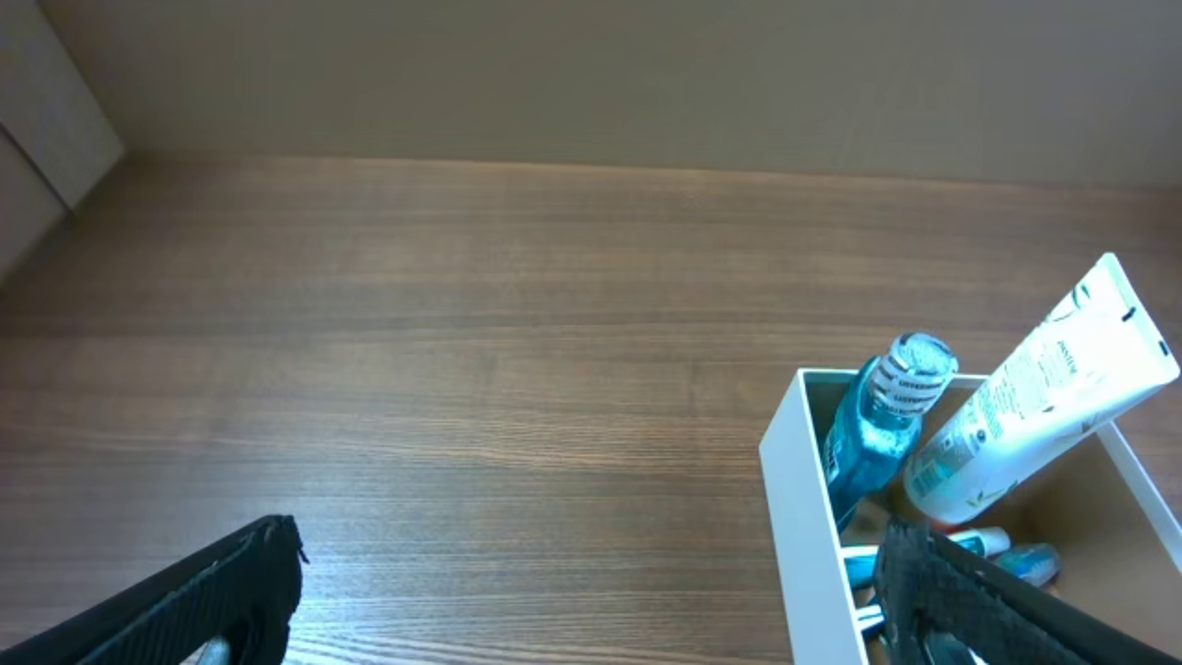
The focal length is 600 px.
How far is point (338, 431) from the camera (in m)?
0.454
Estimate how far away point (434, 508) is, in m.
0.417
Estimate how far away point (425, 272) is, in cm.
56.4
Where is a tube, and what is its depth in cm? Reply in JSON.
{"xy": [1094, 361], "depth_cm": 28.0}
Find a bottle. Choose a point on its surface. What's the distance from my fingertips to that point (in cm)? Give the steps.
Where the fingertips would meet: pixel (586, 546), depth ≈ 9.5 cm
Bottle: pixel (896, 388), depth ≈ 29.6 cm
Ahead = object depth − fingertip depth = 29.6 − 9.5 = 20.1 cm
Right of the fingertips ≈ 15.2 cm
Down from the fingertips ≈ -0.7 cm
Straight-line distance = √(ahead² + right² + down²) = √(20.1² + 15.2² + (-0.7)²) = 25.2 cm
